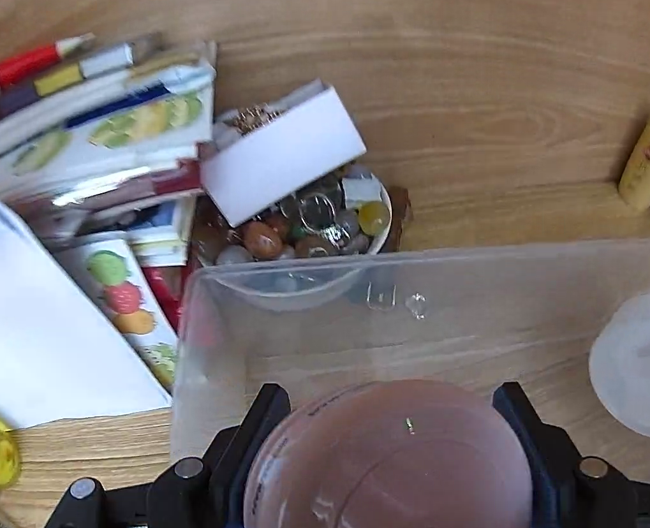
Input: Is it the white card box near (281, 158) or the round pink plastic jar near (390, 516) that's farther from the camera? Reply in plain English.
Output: Of the white card box near (281, 158) and the round pink plastic jar near (390, 516), the more distant from the viewpoint is the white card box.
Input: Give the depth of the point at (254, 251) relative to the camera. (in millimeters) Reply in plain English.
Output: The z-distance from the camera to the point at (254, 251) is 186 mm.
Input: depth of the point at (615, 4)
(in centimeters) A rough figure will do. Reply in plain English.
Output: The camera is separated from the point at (615, 4) by 17 cm.
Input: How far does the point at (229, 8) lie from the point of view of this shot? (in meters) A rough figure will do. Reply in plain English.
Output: Seen from the camera, the point at (229, 8) lies at a depth of 0.17 m.
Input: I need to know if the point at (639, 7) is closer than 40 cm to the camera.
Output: yep
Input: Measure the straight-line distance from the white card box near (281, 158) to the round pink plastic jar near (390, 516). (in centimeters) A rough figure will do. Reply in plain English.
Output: Measured point to point, the white card box near (281, 158) and the round pink plastic jar near (390, 516) are 15 cm apart.
